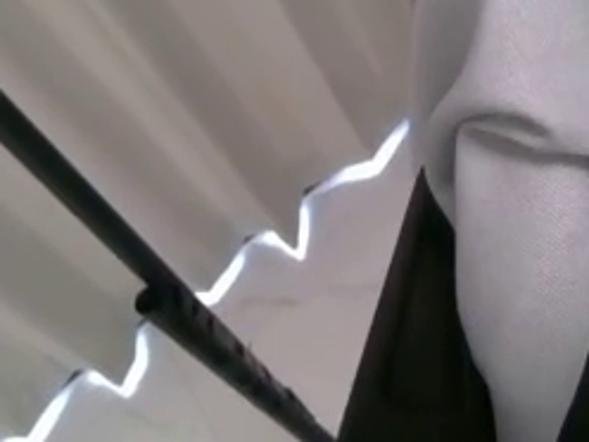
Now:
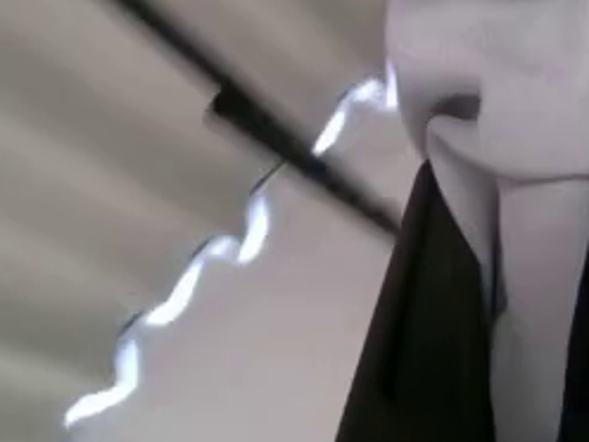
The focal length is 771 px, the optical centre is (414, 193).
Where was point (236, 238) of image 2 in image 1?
[112, 373]
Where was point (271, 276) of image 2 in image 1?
[140, 416]
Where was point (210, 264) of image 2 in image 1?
[81, 392]
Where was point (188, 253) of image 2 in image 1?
[62, 381]
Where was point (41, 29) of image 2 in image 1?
out of view
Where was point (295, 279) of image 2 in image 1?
[170, 424]
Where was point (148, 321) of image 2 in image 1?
out of view
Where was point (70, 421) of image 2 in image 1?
out of view
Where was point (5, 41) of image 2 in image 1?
out of view
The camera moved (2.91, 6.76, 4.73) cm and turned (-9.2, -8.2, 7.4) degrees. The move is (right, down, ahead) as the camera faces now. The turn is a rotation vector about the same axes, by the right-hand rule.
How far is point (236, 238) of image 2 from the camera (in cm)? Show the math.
Same point in image 1: (112, 373)
Lens distortion: small
With the camera's turn undone = (112, 373) rotated by (9.2, 8.2, -7.4) degrees = (255, 269)
Parallax in y = 269 - 238 = 31 px
Pixels from centre = 269 - 193 = 76 px
Depth = (focal length * move down - pixels from centre * move ahead) / parallax = (771 * 6.76 - 76 * 4.73) / 31 = (5211.96 - 359.48) / 31 = 4852.48 / 31 = 156.5 cm
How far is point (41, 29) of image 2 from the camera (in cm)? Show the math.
Same point in image 1: out of view, so can't triangulate
Depth: about 114.5 cm
